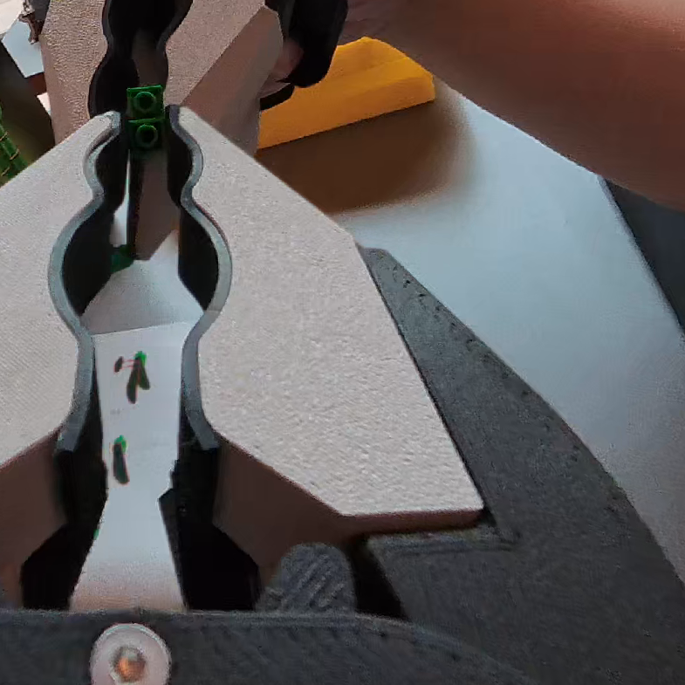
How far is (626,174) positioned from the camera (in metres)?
0.359

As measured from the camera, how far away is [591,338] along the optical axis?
0.418 metres

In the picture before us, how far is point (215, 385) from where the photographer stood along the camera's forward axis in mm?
78

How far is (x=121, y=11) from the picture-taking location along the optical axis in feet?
0.534

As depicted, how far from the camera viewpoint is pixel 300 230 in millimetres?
100

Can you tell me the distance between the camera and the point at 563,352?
1.367 feet

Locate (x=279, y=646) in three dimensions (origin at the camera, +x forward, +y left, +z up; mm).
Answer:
(58, 6, -21)

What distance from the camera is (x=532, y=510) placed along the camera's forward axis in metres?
0.076

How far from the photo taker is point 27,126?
49.4 centimetres

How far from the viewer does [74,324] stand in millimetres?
81
